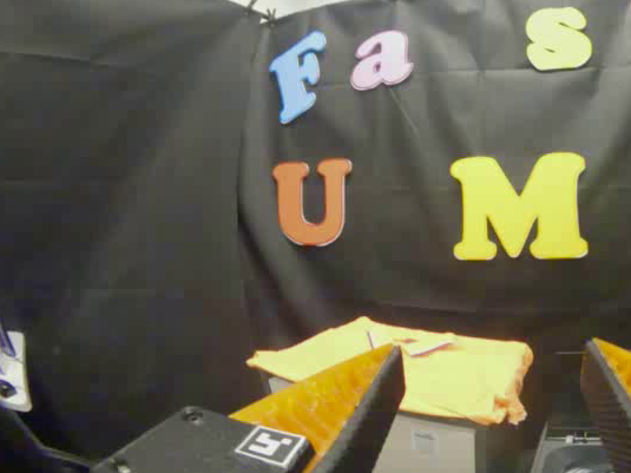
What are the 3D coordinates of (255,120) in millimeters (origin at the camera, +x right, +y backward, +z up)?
(-258, -1370, 468)

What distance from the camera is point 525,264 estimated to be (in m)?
0.891

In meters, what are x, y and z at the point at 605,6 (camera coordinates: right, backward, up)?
(0.718, -0.634, 0.759)

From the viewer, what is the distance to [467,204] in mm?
955

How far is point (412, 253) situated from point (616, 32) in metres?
0.949

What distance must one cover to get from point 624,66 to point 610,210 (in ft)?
1.514

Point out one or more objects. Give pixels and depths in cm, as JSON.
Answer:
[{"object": "clothes", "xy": [427, 366], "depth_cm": 56.6}]

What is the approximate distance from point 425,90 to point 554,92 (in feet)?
1.248

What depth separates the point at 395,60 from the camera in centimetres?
105.3

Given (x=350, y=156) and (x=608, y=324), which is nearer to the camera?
(x=608, y=324)

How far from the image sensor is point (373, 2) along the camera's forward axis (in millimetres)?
1103

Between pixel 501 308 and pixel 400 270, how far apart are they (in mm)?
326

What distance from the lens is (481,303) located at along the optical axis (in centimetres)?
98.1

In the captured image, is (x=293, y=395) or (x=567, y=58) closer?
(x=293, y=395)

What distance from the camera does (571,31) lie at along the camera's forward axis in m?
0.711

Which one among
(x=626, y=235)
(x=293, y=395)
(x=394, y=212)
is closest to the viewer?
(x=293, y=395)

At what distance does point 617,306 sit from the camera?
768mm

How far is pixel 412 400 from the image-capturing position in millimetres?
455
